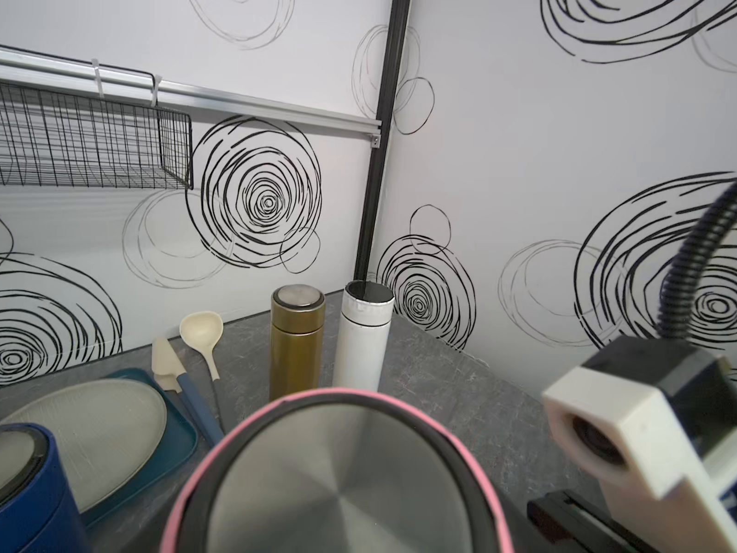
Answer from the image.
- In three-dimensional space, how far apart are point column 360, row 246 and point column 701, row 372?
1. 175.5 cm
2. 82.9 cm
- 2.
- What distance separates point column 136, row 33 from the camera?
1. 42.8 cm
2. 64.9 cm
3. 18.6 cm
4. 28.3 cm
- 1.
- Is point column 385, row 292 more than 19 cm from where the picture was taken?
1. Yes
2. No
- 1.
- At what distance from the camera does point column 589, row 31 appear?
1. 27.2 cm
2. 52.8 cm
- 2.
- What's the depth of point column 653, row 179 in this frame?
1. 141.2 cm
2. 50.7 cm
3. 30.4 cm
4. 84.6 cm
- 2.
